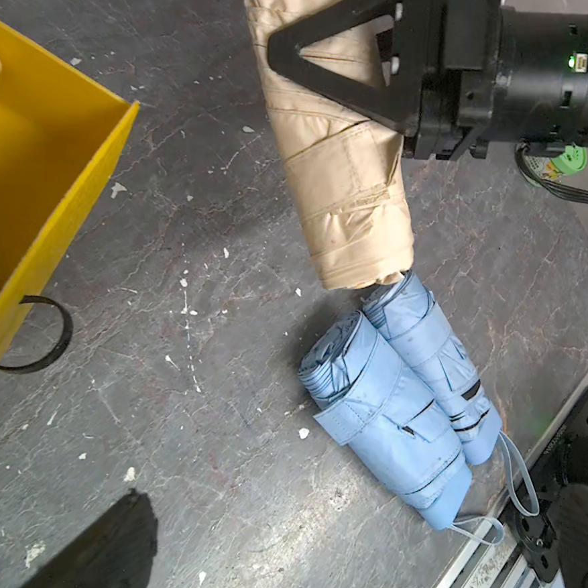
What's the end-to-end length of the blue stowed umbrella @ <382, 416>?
That's around 16.5 cm.
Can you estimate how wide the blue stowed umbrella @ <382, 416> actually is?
Somewhere near 6.9 cm.
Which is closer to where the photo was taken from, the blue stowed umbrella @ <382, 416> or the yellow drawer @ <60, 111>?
The yellow drawer, I think.
